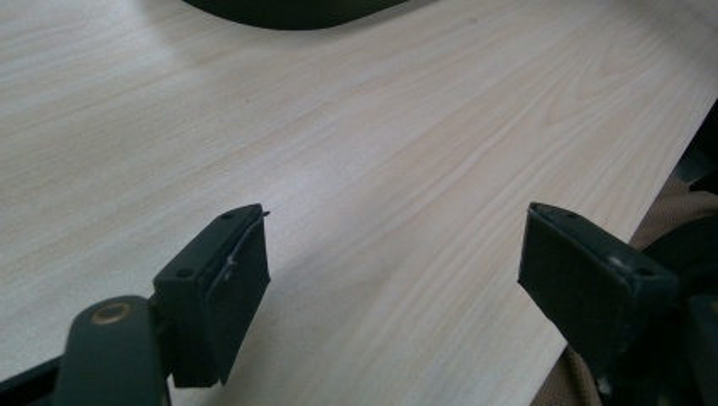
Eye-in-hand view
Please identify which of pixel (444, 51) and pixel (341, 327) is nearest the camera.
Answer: The closer one is pixel (341, 327).
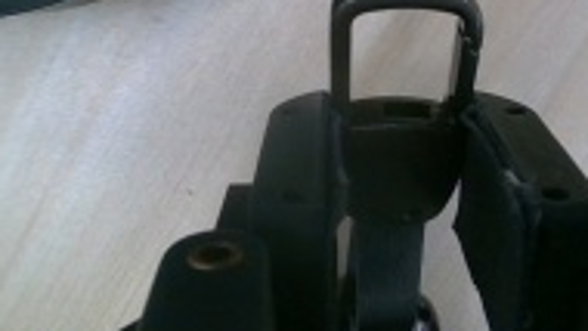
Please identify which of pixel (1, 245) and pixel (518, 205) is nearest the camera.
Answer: The closer one is pixel (518, 205).
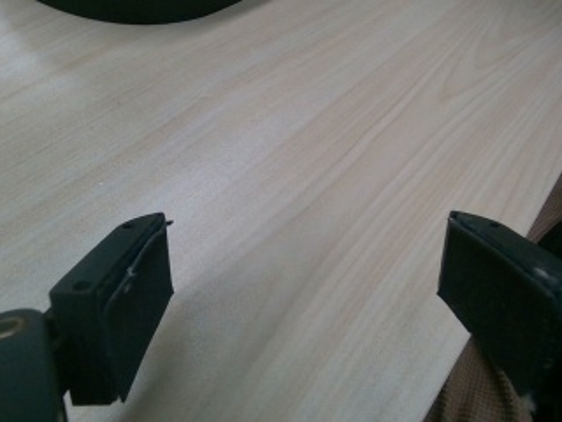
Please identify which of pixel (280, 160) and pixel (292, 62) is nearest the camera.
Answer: The closer one is pixel (280, 160).
